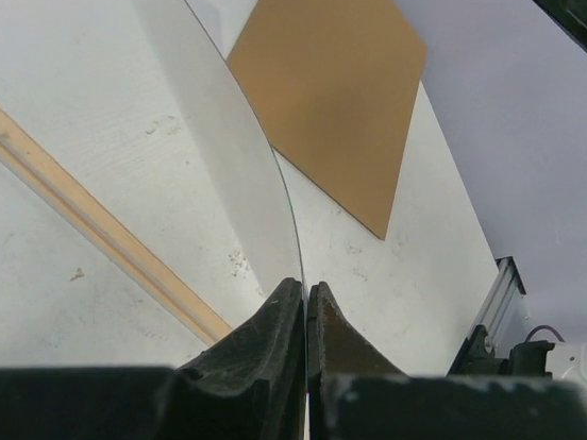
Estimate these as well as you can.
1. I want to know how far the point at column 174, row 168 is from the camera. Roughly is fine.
approx. 44 centimeters
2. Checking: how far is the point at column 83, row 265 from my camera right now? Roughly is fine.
approx. 37 centimeters
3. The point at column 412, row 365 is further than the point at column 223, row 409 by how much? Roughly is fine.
approx. 59 centimeters
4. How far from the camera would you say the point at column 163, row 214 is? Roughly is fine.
approx. 42 centimeters
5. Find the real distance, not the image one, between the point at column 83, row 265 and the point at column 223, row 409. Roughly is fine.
approx. 36 centimeters
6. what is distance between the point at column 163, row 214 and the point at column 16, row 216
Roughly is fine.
approx. 11 centimeters
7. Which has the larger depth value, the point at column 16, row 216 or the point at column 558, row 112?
the point at column 558, row 112
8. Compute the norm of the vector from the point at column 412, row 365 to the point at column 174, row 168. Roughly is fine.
approx. 42 centimeters
